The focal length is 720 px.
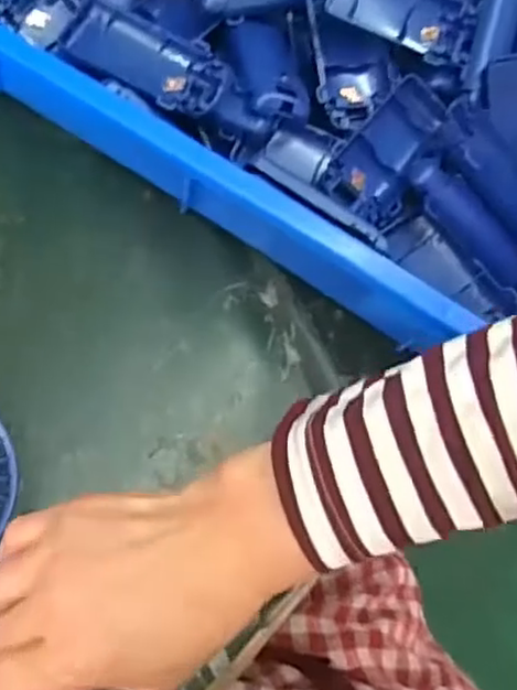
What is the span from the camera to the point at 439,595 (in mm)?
1229

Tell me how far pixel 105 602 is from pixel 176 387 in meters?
0.16

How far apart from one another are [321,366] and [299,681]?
173 millimetres

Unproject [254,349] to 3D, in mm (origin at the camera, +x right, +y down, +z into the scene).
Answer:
(-4, 1, 428)

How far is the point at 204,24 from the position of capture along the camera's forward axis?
17.14 inches

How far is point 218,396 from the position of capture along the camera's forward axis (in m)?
0.42

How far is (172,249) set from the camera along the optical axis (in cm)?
43.5

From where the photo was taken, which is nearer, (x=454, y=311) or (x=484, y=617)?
(x=454, y=311)

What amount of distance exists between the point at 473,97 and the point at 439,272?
10.7 centimetres

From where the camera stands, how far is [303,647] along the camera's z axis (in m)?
0.43

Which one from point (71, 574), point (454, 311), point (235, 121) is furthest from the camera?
point (235, 121)

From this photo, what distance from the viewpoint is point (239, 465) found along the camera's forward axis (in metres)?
0.30

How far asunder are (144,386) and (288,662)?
16.9 centimetres

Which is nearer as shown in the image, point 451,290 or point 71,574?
point 71,574

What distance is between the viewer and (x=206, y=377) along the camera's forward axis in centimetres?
41.9

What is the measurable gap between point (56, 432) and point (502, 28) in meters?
0.36

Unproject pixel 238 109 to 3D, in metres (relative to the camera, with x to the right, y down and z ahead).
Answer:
(-0.012, -0.142, 0.419)

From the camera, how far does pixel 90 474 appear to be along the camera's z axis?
390mm

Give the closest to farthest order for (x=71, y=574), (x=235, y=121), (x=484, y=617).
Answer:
(x=71, y=574) < (x=235, y=121) < (x=484, y=617)

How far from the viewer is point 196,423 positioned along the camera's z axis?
1.346 ft

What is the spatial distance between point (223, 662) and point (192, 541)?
12.2 centimetres

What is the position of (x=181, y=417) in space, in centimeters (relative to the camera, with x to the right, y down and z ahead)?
(-4.5, 3.9, 41.0)

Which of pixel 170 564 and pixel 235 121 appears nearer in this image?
pixel 170 564
